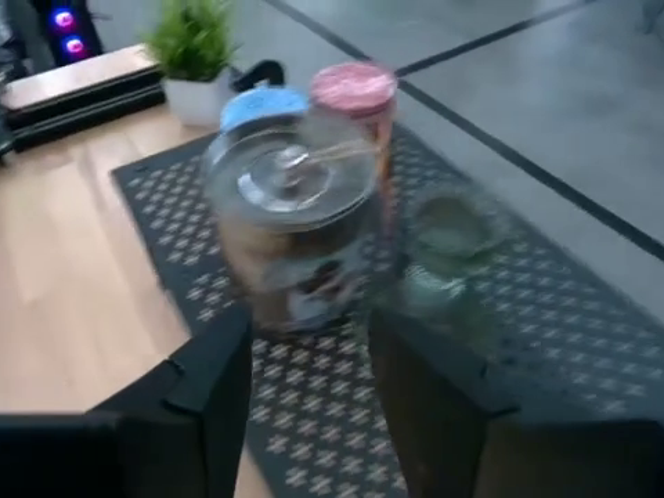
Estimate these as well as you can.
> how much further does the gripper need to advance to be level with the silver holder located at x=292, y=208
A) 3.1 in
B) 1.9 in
A
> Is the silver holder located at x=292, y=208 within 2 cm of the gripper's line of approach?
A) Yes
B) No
A
